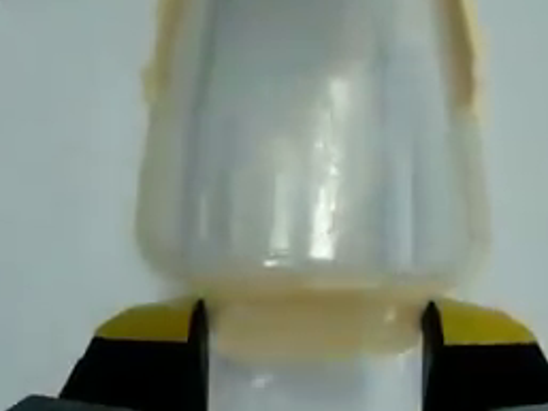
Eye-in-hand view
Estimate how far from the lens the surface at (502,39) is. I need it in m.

Approximately 0.255 m

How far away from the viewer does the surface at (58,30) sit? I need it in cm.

Approximately 24.8 cm

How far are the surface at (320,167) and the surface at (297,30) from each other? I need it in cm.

Approximately 6.5 cm

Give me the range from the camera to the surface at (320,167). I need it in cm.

Approximately 19.1 cm

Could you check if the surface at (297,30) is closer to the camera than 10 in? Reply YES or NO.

YES

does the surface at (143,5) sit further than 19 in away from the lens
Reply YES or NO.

NO

